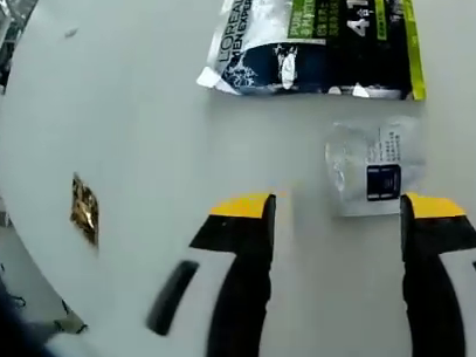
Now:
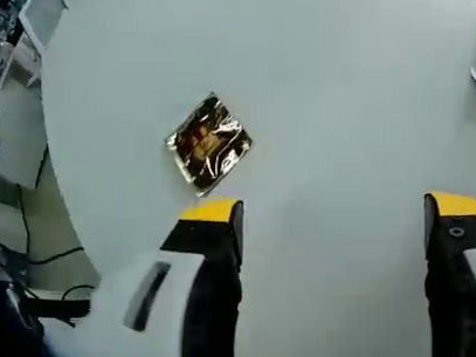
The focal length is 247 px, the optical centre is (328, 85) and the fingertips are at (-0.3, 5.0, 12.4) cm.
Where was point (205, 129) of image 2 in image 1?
[81, 202]
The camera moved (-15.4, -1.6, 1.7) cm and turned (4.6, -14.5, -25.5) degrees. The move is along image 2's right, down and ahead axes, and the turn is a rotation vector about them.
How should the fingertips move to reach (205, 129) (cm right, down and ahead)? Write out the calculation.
In image 1: (81, 202)
Lens distortion: too large to triangulate
Depth ≈ 17.7 cm
Right of the camera ≈ -9.7 cm
Down from the camera ≈ 3.5 cm
From the fingertips = (right, down, depth) − fingertips = (-9.7, 3.5, 17.7) − (-0.3, 5.0, 12.4) = (-9.4, -1.5, 5.3) cm
Would the fingertips close on that exact spot? no
